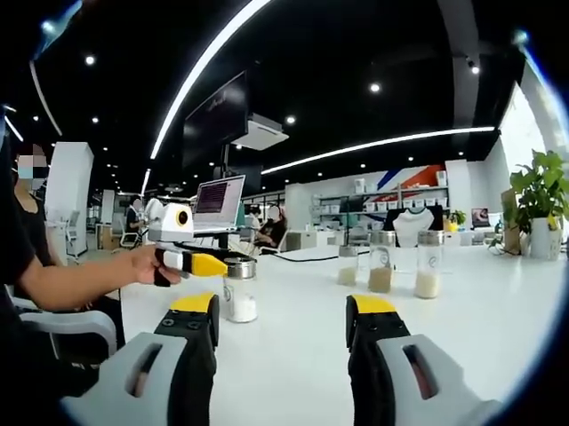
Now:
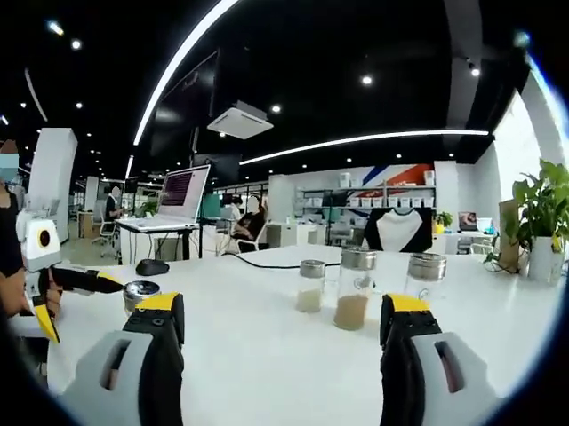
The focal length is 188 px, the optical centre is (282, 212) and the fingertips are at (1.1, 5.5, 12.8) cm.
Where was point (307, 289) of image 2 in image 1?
[345, 267]
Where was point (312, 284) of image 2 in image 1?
[349, 262]
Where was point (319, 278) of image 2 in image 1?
[355, 257]
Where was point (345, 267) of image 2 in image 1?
[375, 244]
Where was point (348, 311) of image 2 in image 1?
[378, 281]
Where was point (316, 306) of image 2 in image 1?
[352, 281]
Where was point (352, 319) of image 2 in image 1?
[382, 287]
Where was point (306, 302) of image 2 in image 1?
[345, 278]
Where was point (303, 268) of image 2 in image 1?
[341, 251]
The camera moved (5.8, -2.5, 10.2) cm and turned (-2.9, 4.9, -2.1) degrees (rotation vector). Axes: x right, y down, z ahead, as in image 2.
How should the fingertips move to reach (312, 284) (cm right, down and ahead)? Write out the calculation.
In image 1: (349, 262)
Lens distortion: small
Corrected for the turn = (349, 262) rotated by (2.9, -4.9, 2.1) degrees = (329, 253)
Shift in y = 253 - 284 = -31 px
Pixels from centre = 253 - 212 = 41 px
Depth = (focal length × move down - pixels from centre × move ahead) / shift = (188 × (-2.5) - 41 × 10.2) / (-31) = (-470 - 418.2) / (-31) = -888.2 / (-31) = 28.7 cm
Right of the camera ≈ 4.8 cm
Down from the camera ≈ 11.6 cm
Offset = (right, down, depth) - fingertips = (4.8, 11.6, 28.7) - (1.1, 5.5, 12.8) = (3.7, 6.1, 15.9) cm
Between the fingers? no
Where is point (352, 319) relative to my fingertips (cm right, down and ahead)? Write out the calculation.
In image 1: (382, 287)
Lens distortion: too large to triangulate
Depth by eye ≈ 22.5 cm
Right of the camera ≈ 10.0 cm
Down from the camera ≈ 15.4 cm
Offset = (right, down, depth) - fingertips = (10.0, 15.4, 22.5) - (1.1, 5.5, 12.8) = (8.9, 9.9, 9.7) cm
Between the fingers? no
